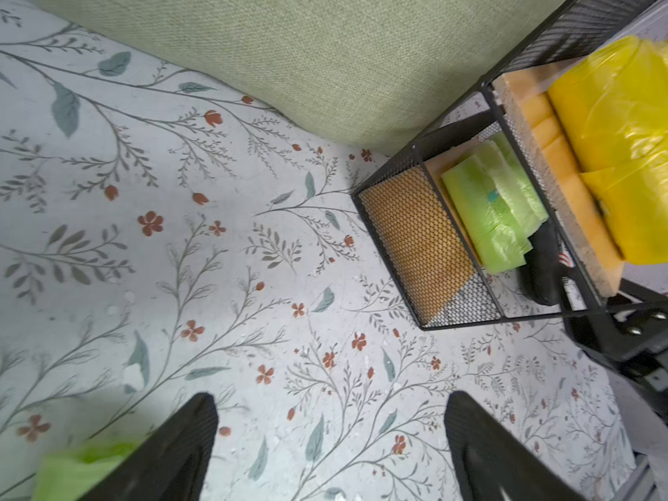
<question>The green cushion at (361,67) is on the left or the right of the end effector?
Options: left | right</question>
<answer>right</answer>
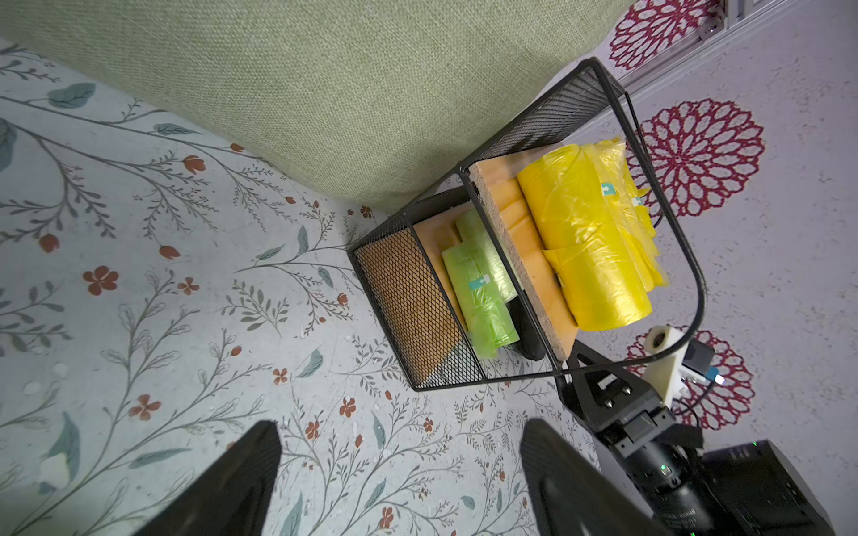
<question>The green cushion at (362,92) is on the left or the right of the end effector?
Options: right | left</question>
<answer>left</answer>
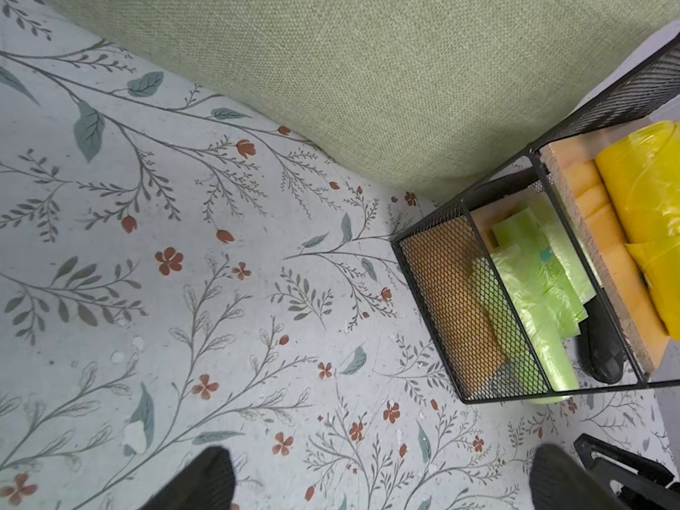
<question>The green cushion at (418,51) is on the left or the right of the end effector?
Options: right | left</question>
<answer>right</answer>
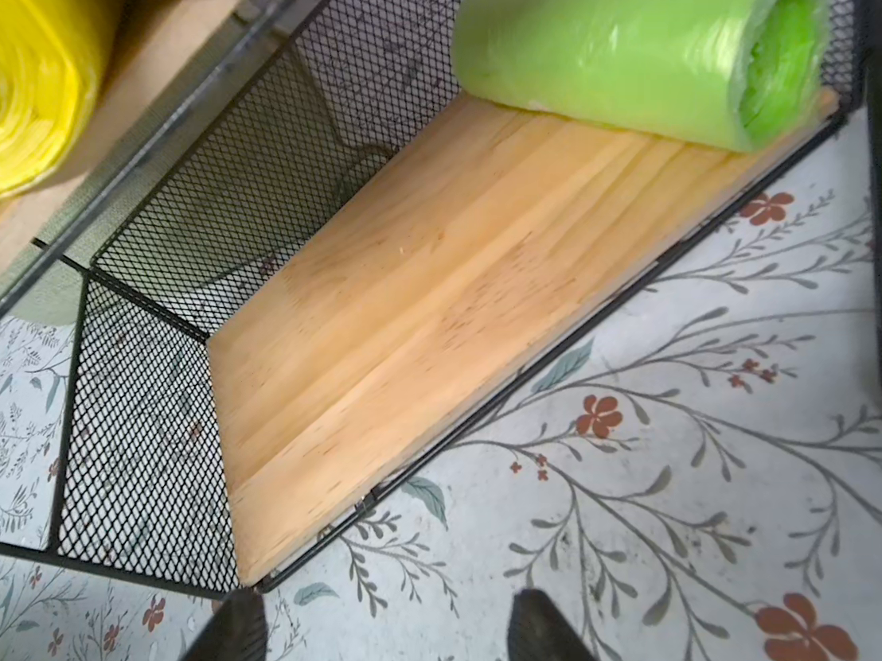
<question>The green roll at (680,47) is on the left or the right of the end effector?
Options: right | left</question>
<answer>right</answer>
